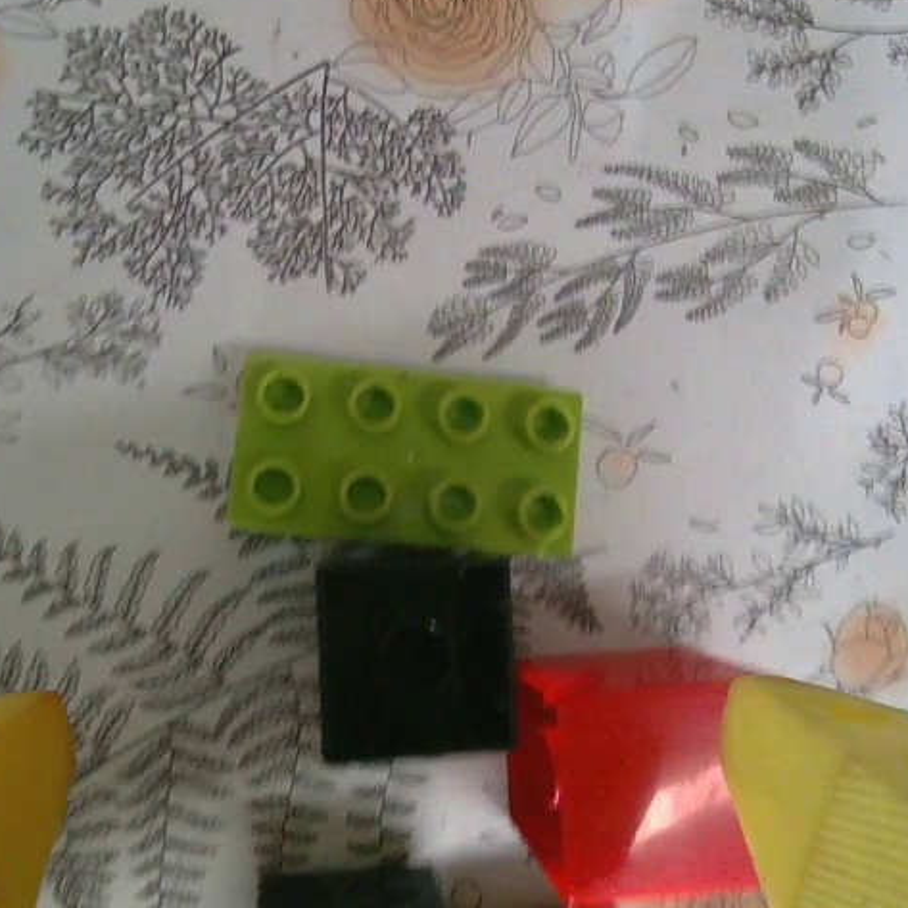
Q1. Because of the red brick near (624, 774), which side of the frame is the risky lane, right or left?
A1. right

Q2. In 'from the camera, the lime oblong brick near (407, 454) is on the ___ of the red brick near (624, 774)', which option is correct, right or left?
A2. left

